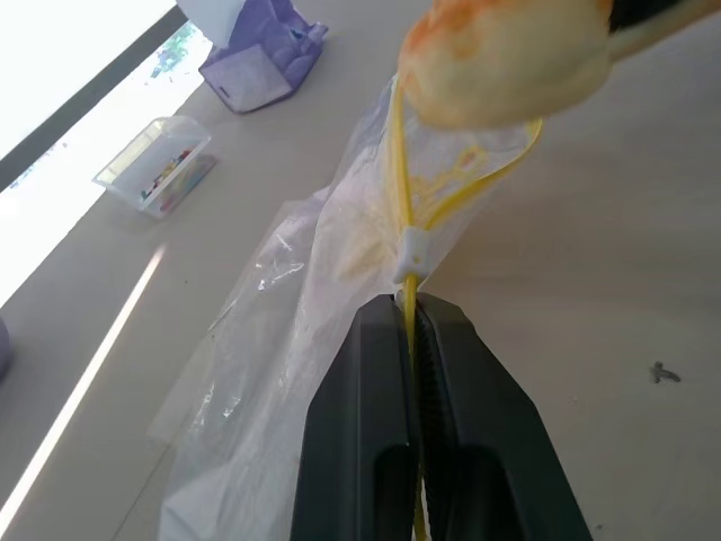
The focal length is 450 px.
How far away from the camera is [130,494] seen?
227 millimetres

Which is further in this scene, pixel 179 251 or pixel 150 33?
pixel 150 33

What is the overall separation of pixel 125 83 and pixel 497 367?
0.87 metres

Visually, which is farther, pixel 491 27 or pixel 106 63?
pixel 106 63

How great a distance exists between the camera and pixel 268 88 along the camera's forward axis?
45.1cm

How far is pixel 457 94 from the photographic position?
0.339 feet

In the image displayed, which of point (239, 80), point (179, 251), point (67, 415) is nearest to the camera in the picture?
point (67, 415)

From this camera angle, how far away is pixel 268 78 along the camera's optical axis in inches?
17.34

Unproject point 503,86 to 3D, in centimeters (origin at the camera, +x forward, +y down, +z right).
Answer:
(9.7, -4.2, 3.1)

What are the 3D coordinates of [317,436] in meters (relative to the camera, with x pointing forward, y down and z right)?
(0.063, 0.023, -0.006)

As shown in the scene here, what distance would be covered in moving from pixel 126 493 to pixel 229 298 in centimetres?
12.0

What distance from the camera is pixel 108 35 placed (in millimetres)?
717

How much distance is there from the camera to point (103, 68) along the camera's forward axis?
2.355 feet

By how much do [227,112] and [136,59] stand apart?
35.8cm

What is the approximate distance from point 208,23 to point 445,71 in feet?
1.34

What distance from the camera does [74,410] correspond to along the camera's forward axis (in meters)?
0.30

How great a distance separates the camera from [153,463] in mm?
231
